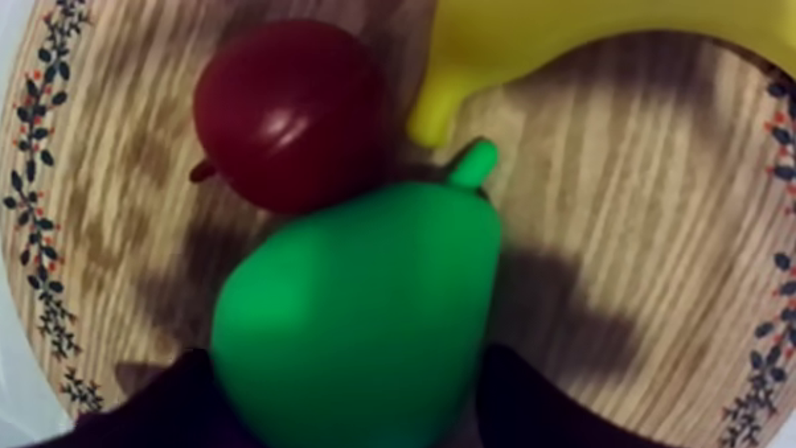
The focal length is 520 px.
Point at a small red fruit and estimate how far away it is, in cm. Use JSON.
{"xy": [290, 111], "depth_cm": 10.7}
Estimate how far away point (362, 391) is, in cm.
11.4
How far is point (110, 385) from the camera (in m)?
0.180
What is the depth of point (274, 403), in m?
0.115
